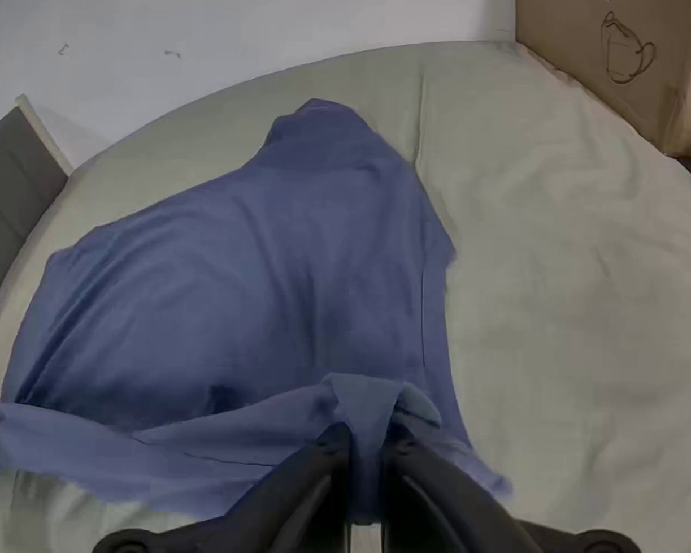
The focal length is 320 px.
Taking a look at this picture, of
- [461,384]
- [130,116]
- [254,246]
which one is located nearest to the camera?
[461,384]

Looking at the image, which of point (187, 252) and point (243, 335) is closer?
point (243, 335)

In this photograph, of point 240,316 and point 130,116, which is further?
point 130,116

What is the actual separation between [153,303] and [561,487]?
375mm

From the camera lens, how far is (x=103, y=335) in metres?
0.284

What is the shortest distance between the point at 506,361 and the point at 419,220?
0.472 ft

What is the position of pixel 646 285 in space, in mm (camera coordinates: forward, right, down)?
(192, 253, 4)

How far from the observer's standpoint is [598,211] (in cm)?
24.9

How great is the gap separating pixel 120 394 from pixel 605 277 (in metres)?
0.439

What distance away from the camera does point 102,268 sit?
34.8cm

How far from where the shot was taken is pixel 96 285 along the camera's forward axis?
32.8cm

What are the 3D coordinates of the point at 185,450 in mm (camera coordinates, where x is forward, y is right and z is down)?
(174, -107, 111)

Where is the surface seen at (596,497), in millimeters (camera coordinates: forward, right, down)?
(122, 150, 132)

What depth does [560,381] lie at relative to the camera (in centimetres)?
17.3

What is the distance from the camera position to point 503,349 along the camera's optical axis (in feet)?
0.646

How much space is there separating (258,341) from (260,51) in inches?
32.12

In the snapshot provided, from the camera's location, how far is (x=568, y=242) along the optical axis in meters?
0.236

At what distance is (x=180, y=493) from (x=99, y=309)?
0.252 metres

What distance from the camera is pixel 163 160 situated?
54.1 centimetres

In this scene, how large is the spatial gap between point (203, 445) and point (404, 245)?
0.215 m

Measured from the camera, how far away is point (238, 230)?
1.052ft

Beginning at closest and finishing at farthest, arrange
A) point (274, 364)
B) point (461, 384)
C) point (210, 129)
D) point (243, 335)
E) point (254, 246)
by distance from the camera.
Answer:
point (461, 384)
point (274, 364)
point (243, 335)
point (254, 246)
point (210, 129)

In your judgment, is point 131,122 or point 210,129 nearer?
point 210,129
